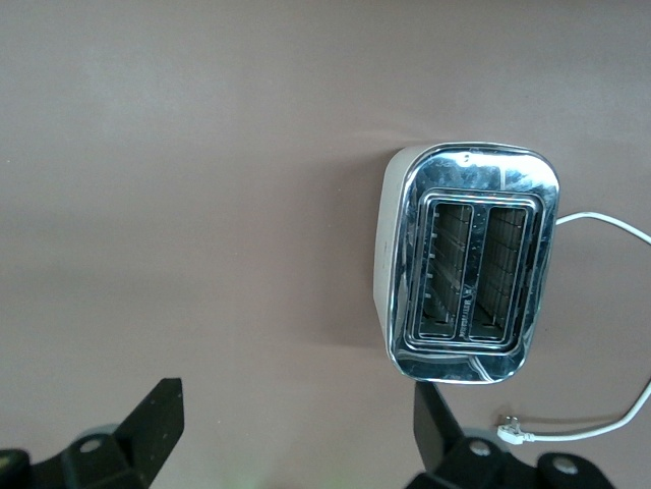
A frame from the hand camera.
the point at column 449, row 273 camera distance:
16.6 inches.
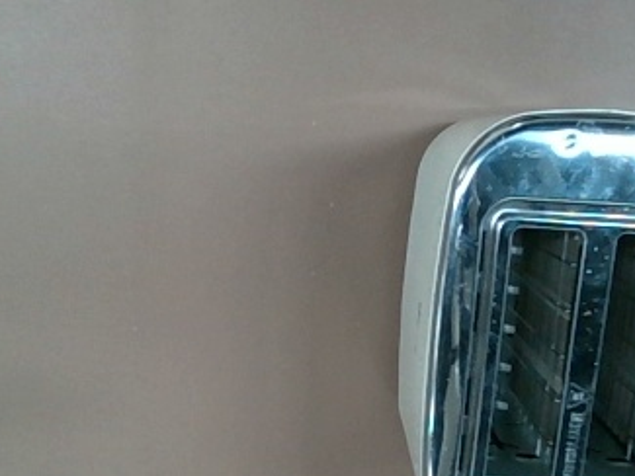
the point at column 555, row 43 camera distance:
21.2 inches.
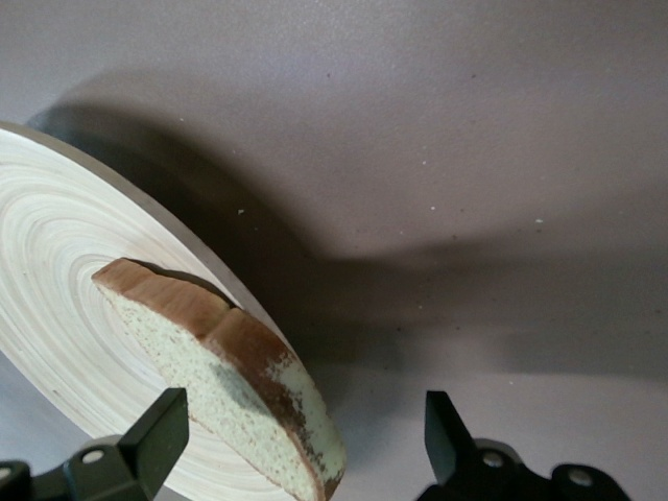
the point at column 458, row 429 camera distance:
4.7 inches.
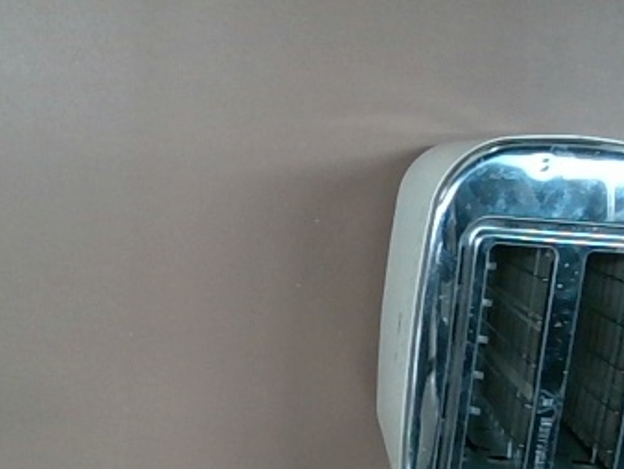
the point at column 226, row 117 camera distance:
21.7 inches.
